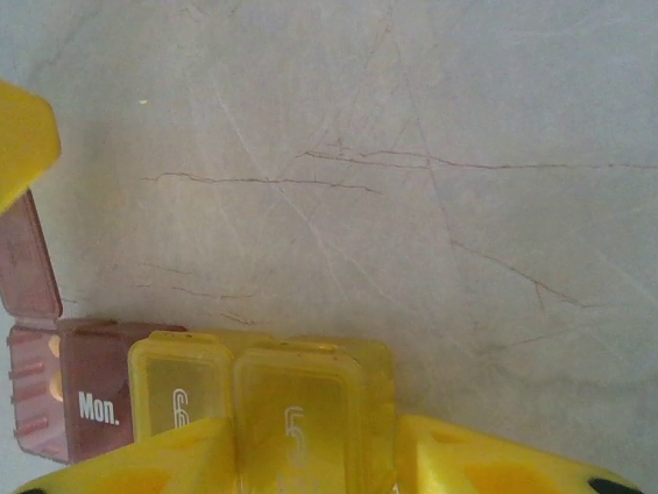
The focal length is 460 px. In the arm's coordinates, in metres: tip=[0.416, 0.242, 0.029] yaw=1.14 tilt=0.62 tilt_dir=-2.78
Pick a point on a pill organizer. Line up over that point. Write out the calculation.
Pill organizer: at (70, 369)
Where the gripper would land: (316, 439)
Offset right in the picture ≈ -0.069 m
Offset up in the picture ≈ 0.008 m
Picture right, in the arm's axes = (cos(yaw), sin(yaw)) = (cos(1.14), sin(1.14)) = (0.418, 0.909)
Picture up, in the arm's axes = (-sin(yaw), cos(yaw)) = (-0.909, 0.418)
Move = offset right · picture right + offset up · picture up = -0.069 · (0.418, 0.909) + 0.008 · (-0.909, 0.418) = (-0.036, -0.059) m
Goal = tip + move = (0.416, 0.242) + (-0.036, -0.059) = (0.380, 0.183) m
Length of the move = √((-0.036)² + (-0.059)²) = 0.069 m
Already lined up (within 0.02 m)? 0.069 ≥ 0.02, so no
